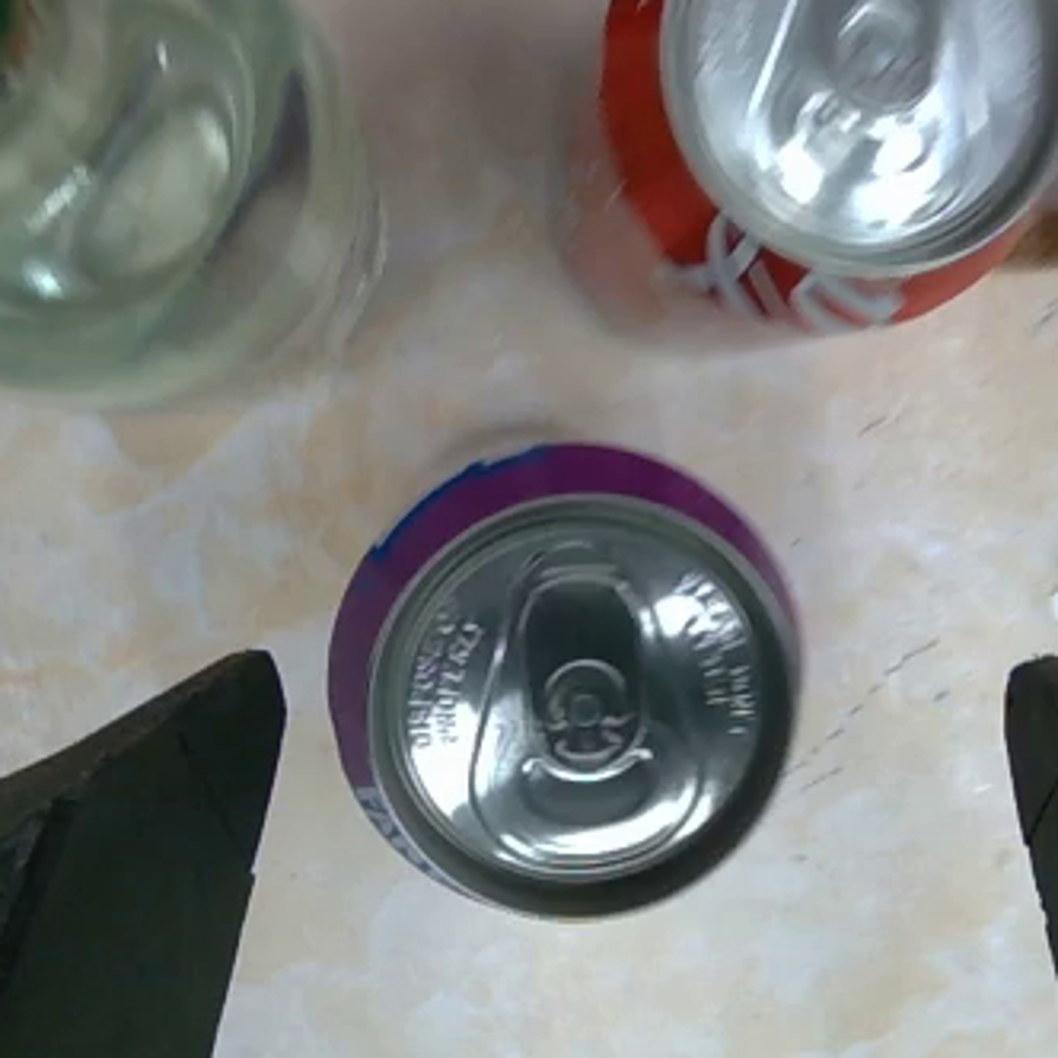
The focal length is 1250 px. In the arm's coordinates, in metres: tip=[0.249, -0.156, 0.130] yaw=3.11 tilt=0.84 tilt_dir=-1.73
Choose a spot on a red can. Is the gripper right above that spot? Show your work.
Red can: pixel (830, 122)
Where the gripper would land: (641, 685)
Offset right in the image ≈ 0.025 m
Offset up in the image ≈ 0.070 m
Image right, in the arm's axes = (cos(yaw), sin(yaw)) = (cos(3.11), sin(3.11)) = (-1.000, 0.032)
Image up, in the arm's axes = (-sin(yaw), cos(yaw)) = (-0.032, -1.000)
Move = offset right × image right + offset up × image up = 0.025 × (-1.000, 0.032) + 0.070 × (-0.032, -1.000) = (-0.027, -0.069) m
New position = tip + move = (0.249, -0.156) + (-0.027, -0.069) = (0.222, -0.225) m
Distance to move = √((-0.027)² + (-0.069)²) = 0.074 m
Lined up (within 0.02 m)? 0.074 ≥ 0.02, so no
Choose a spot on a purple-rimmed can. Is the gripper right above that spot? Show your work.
Purple-rimmed can: pixel (568, 642)
Where the gripper would land: (641, 685)
Offset right in the image ≈ -0.008 m
Offset up in the image ≈ 0.006 m
Image right, in the arm's axes = (cos(yaw), sin(yaw)) = (cos(3.11), sin(3.11)) = (-1.000, 0.032)
Image up, in the arm's axes = (-sin(yaw), cos(yaw)) = (-0.032, -1.000)
Move = offset right × image right + offset up × image up = -0.008 × (-1.000, 0.032) + 0.006 × (-0.032, -1.000) = (0.008, -0.006) m
New position = tip + move = (0.249, -0.156) + (0.008, -0.006) = (0.257, -0.162) m
Distance to move = √(0.008² + (-0.006)²) = 0.010 m
Lined up (within 0.02 m)? 0.010 < 0.02, so yes
